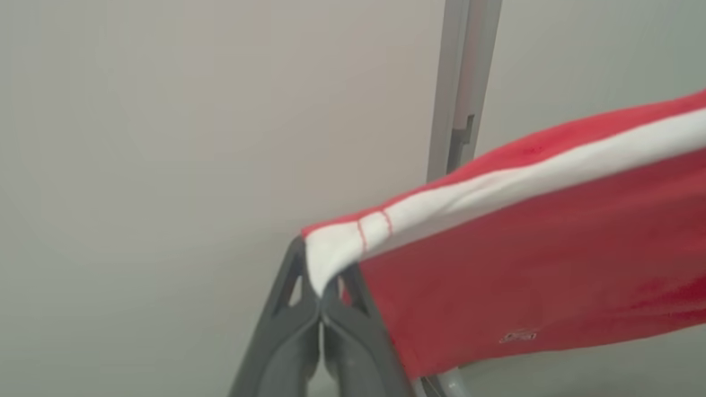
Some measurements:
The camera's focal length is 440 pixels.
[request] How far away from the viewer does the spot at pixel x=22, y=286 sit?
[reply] 33.5 cm
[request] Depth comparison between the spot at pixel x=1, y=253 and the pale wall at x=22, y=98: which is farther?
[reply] the spot at pixel x=1, y=253
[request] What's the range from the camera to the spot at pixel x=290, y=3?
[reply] 31.5 cm
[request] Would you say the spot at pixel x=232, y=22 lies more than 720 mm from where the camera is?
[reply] no
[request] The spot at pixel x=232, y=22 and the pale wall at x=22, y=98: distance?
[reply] 14.6 cm
